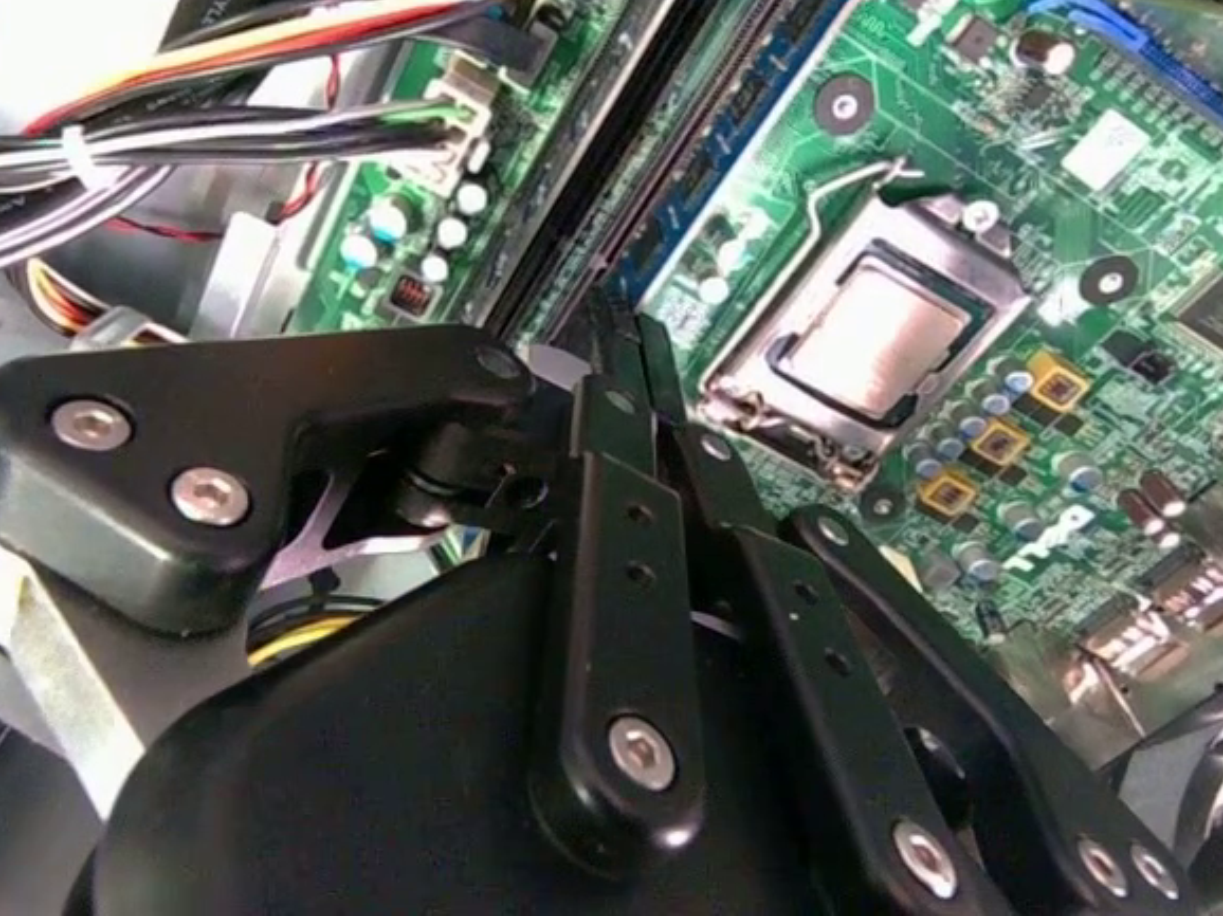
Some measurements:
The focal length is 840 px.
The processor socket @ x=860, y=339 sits 18.9 centimetres from the camera.
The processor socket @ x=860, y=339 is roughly 6.6 centimetres across.
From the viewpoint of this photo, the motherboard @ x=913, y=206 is 17.4 centimetres away.
